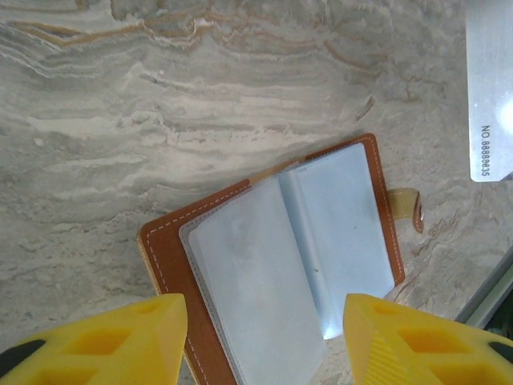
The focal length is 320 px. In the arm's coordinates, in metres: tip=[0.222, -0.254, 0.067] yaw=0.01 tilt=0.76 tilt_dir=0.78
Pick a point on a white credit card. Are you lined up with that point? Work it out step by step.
White credit card: pixel (489, 18)
Going straight down, the gripper lands at: (219, 290)
Offset right in the image ≈ 0.071 m
Offset up in the image ≈ 0.096 m
Image right, in the arm's axes = (cos(yaw), sin(yaw)) = (cos(0.01), sin(0.01)) = (1.000, 0.010)
Image up, in the arm's axes = (-sin(yaw), cos(yaw)) = (-0.010, 1.000)
Move = offset right × image right + offset up × image up = 0.071 × (1.000, 0.010) + 0.096 × (-0.010, 1.000) = (0.070, 0.097) m
Target = tip + move = (0.222, -0.254) + (0.070, 0.097) = (0.292, -0.157) m
Length of the move = √(0.070² + 0.097²) = 0.120 m
Lined up (within 0.02 m)? 0.120 ≥ 0.02, so no
